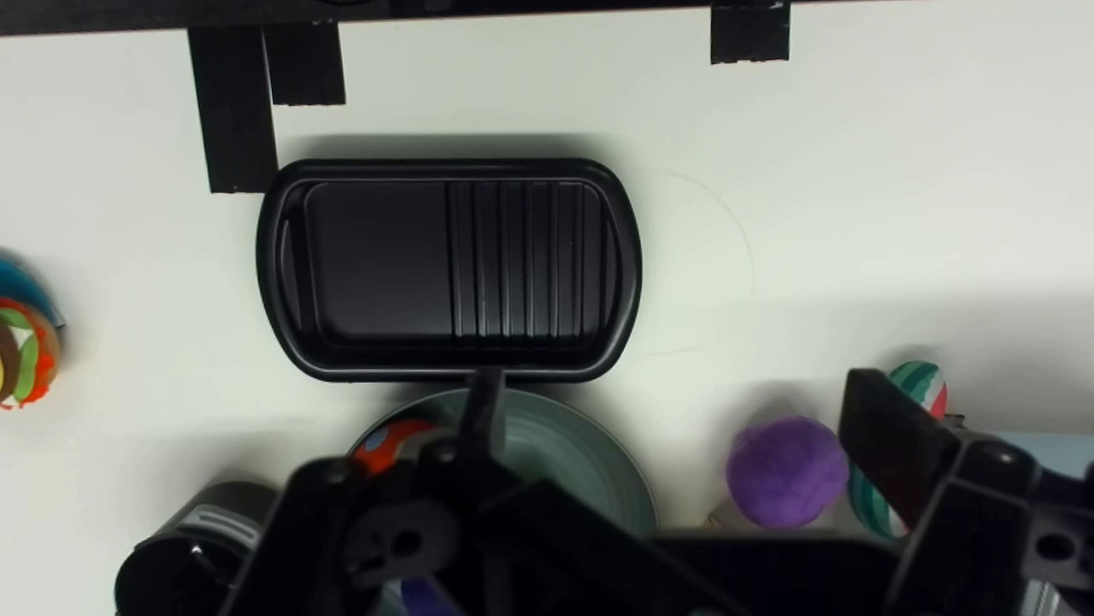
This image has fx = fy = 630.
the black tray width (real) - 15.0 centimetres
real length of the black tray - 25.5 centimetres
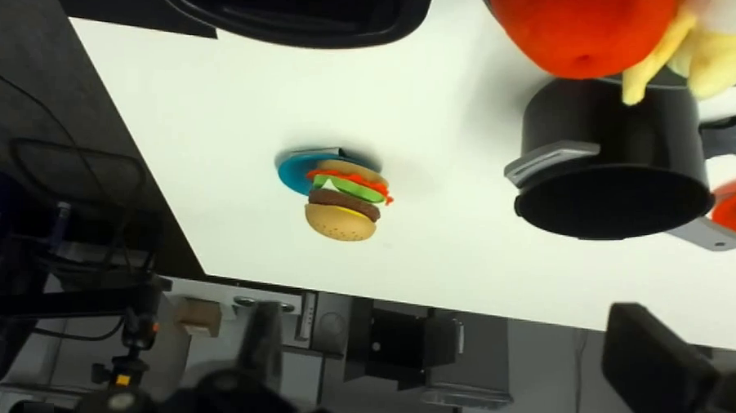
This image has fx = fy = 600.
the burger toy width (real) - 6.8 centimetres
